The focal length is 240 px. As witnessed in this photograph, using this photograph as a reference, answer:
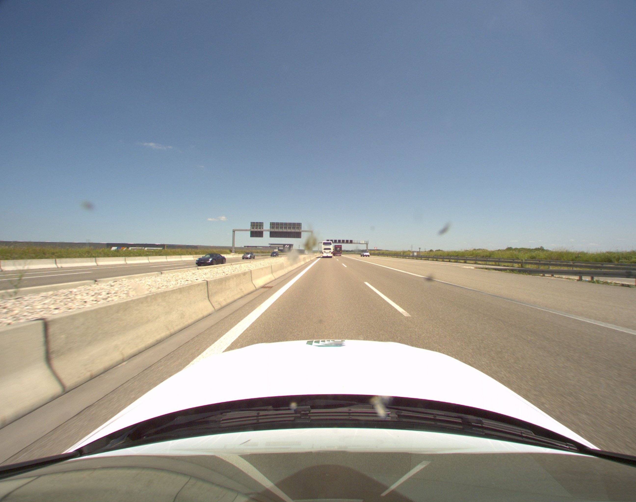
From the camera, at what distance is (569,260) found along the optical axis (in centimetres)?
2349

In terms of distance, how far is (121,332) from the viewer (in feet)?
11.6

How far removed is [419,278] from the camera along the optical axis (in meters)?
13.3

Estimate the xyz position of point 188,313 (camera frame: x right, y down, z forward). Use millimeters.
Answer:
(-2890, 1369, 5124)

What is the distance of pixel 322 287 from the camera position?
10.3 meters

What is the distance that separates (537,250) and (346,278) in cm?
2715

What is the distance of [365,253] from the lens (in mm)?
66175

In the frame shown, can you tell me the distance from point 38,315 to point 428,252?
187ft

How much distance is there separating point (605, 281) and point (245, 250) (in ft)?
253

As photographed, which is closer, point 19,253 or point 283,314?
point 283,314

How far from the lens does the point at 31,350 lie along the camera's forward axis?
2464 mm

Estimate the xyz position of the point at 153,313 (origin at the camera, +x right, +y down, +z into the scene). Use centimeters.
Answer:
(-297, 112, 418)

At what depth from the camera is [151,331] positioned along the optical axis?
13.3 feet

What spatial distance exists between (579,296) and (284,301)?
9.61 meters

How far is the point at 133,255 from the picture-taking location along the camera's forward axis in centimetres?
3280

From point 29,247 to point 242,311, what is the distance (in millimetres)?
29890

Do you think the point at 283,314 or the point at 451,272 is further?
the point at 451,272

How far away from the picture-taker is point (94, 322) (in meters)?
3.13

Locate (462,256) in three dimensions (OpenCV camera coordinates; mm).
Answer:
(23448, 1104, 39787)

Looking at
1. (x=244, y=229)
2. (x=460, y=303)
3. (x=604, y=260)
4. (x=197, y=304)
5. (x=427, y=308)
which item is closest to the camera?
(x=197, y=304)

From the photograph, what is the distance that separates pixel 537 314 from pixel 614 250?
25154mm

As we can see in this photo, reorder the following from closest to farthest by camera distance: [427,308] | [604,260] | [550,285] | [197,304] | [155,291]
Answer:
[155,291] < [197,304] < [427,308] < [550,285] < [604,260]

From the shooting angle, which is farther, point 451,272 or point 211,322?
point 451,272
